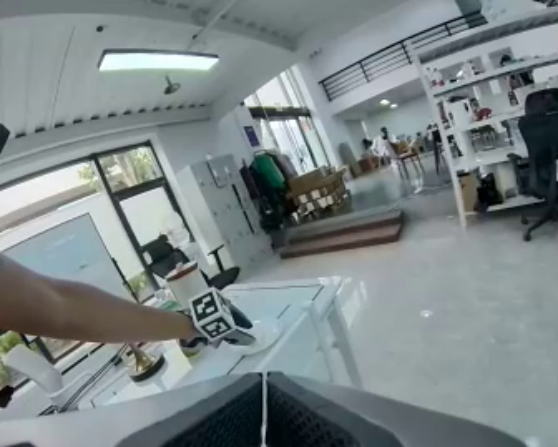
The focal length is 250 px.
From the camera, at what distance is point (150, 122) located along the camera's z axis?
3.34m

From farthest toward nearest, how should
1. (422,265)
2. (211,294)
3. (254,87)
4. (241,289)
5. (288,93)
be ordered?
1. (288,93)
2. (254,87)
3. (422,265)
4. (241,289)
5. (211,294)

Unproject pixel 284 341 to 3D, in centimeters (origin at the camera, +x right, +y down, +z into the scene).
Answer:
(1.6, 27.7, 55.1)

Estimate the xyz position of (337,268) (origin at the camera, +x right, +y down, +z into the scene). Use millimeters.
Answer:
(678, 505, 2807)

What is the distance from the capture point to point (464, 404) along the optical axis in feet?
2.80

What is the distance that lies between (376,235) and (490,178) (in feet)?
4.88

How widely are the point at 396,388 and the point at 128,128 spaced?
402.9 cm

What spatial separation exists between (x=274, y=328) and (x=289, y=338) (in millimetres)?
83

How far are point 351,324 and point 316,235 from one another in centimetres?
206.1

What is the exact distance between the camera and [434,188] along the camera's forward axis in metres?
3.21

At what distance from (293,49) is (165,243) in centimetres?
303.8

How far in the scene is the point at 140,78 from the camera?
248.0 centimetres

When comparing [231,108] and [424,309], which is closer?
[424,309]

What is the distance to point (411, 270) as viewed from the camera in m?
2.15

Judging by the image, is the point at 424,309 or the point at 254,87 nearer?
the point at 424,309

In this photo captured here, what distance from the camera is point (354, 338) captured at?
1.64 meters

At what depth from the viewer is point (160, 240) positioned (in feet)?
11.44

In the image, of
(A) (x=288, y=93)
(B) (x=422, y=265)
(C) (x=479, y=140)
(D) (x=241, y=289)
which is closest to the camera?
(D) (x=241, y=289)

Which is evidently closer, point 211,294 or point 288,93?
point 211,294

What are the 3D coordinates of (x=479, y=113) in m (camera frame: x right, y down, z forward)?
(2.006, -1.138, 2.107)

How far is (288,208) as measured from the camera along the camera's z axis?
4.58 m

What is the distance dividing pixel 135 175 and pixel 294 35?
2987 mm

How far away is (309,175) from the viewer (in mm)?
4360
